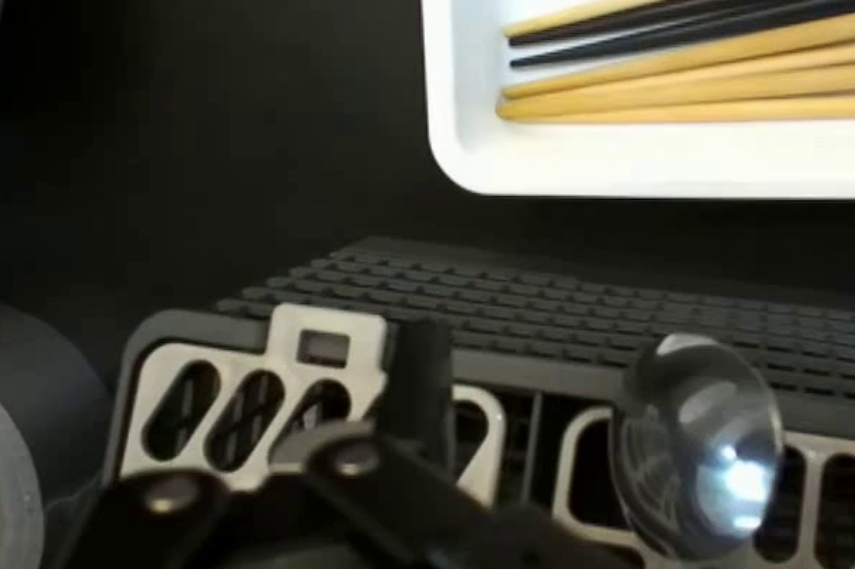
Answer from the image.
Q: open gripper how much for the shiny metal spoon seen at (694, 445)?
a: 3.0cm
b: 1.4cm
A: a: 3.0cm
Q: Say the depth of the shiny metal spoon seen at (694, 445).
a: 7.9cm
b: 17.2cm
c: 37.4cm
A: b: 17.2cm
